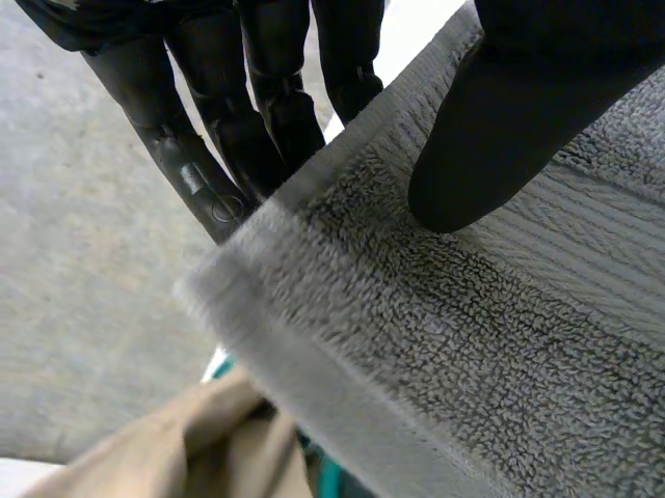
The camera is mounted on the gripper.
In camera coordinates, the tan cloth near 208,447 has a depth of 200 mm.
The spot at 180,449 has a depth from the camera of 169 mm.
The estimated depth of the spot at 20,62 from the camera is 426 mm.
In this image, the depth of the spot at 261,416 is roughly 232 mm.
